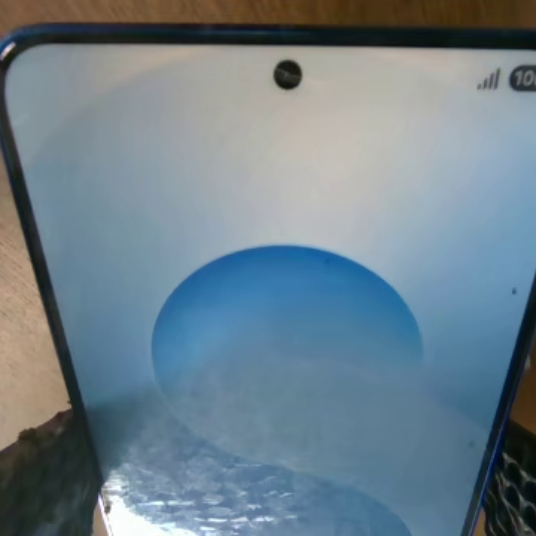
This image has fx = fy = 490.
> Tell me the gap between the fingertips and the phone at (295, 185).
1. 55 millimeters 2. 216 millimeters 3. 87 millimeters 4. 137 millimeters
1
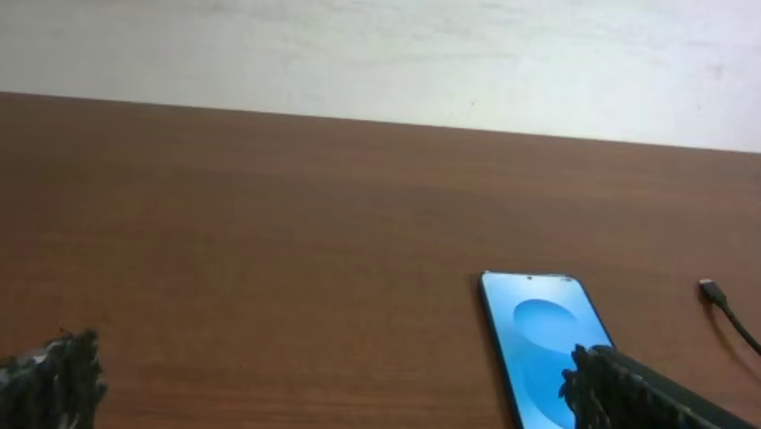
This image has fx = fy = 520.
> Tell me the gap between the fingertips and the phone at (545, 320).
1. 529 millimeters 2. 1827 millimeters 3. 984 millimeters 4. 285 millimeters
4
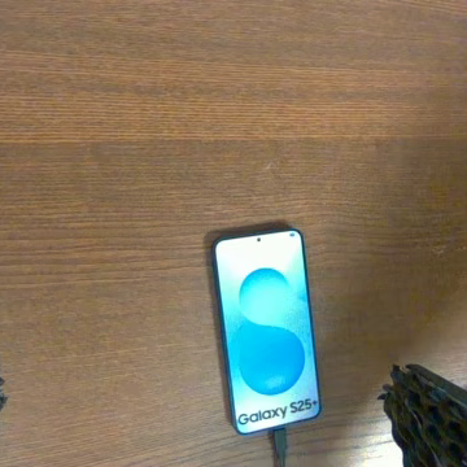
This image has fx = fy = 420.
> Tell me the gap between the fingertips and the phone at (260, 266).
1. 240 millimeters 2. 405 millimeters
1
